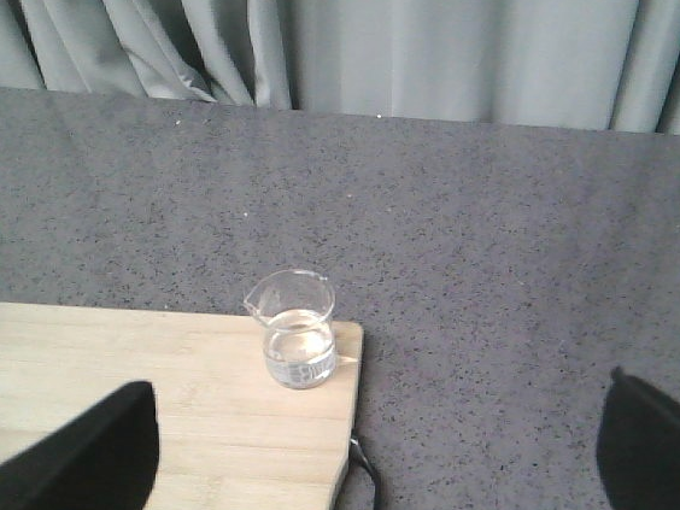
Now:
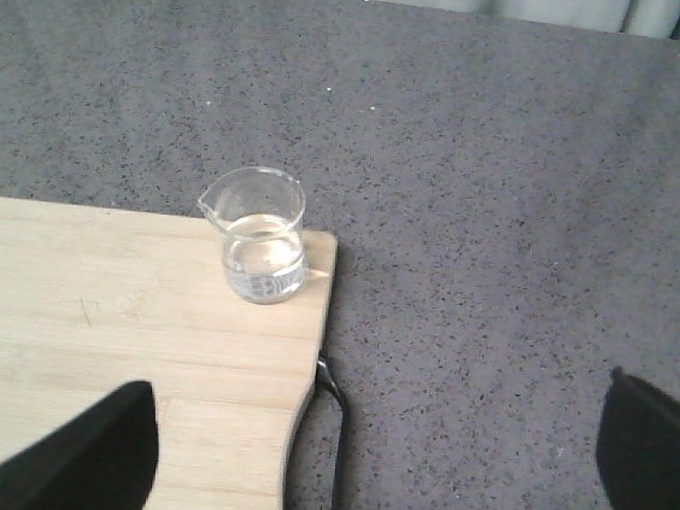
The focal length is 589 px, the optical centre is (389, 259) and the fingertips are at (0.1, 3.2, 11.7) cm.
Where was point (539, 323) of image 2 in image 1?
[551, 397]
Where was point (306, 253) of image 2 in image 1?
[336, 342]
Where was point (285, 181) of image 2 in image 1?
[316, 280]
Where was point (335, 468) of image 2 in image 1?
out of view
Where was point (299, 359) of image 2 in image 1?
[334, 438]
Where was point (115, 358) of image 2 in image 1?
[172, 443]
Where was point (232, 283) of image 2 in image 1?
[272, 372]
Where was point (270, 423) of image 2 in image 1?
[310, 497]
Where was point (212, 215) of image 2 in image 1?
[255, 312]
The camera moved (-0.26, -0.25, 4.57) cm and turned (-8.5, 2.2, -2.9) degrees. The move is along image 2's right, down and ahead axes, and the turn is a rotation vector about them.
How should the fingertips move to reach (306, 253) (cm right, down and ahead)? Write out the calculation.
Same point in image 1: (336, 342)
Lens distortion: small
With the camera's turn undone = (336, 342) rotated by (8.5, -2.2, 2.9) degrees = (312, 251)
Shift in x = 312 − 306 = 6 px, too small to triangulate
Estimated depth ≈ 34.9 cm
Right of the camera = (x − centre x) × depth ÷ focal length = (306 − 389) × 34.9 ÷ 589 = -4.9 cm
Down from the camera = (y − centre y) × depth ÷ focal length = (253 − 259) × 34.9 ÷ 589 = -0.4 cm
Offset = (right, down, depth) − fingertips = (-4.9, -0.4, 34.9) − (0.1, 3.2, 11.7) = (-5.0, -3.6, 23.2) cm
Between the fingers? no
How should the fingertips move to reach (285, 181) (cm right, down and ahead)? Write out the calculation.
Same point in image 1: (316, 280)
Lens distortion: small
With the camera's turn undone = (316, 280) rotated by (8.5, -2.2, 2.9) degrees = (294, 188)
Shift in x = 294 − 285 = 9 px, too small to triangulate
Estimated depth ≈ 30.1 cm
Right of the camera = (x − centre x) × depth ÷ focal length = (285 − 389) × 30.1 ÷ 589 = -5.3 cm
Down from the camera = (y − centre y) × depth ÷ focal length = (181 − 259) × 30.1 ÷ 589 = -4.0 cm
Offset = (right, down, depth) − fingertips = (-5.3, -4.0, 30.1) − (0.1, 3.2, 11.7) = (-5.4, -7.2, 18.4) cm
Between the fingers? no
